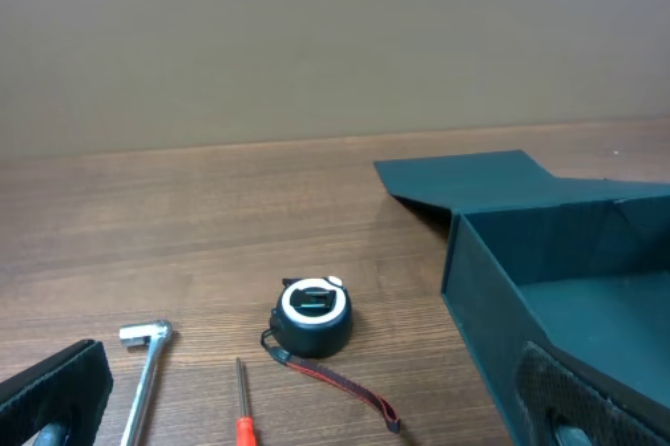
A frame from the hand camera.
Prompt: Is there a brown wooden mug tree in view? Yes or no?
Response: No.

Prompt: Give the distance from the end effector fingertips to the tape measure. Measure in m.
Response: 0.199

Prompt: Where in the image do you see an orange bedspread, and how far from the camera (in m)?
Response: No orange bedspread in view.

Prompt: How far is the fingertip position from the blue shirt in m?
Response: No blue shirt in view.

